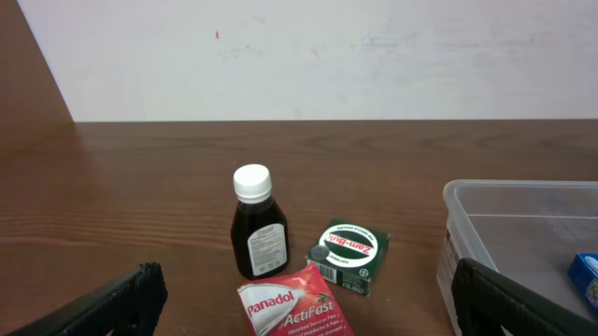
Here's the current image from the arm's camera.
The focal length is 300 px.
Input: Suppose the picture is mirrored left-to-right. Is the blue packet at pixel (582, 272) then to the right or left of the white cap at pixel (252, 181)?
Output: left
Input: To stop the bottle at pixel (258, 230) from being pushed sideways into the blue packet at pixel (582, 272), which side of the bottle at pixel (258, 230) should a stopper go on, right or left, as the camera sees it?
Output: right
